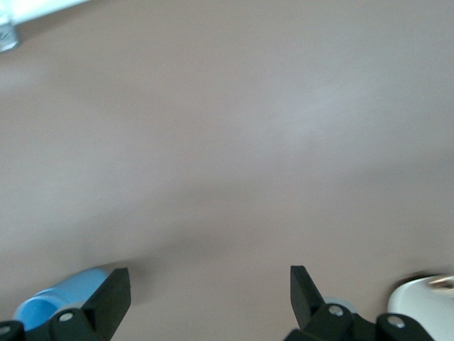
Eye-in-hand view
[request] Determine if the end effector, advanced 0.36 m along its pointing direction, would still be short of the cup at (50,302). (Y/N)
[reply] N
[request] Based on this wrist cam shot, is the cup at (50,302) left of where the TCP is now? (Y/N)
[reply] Y
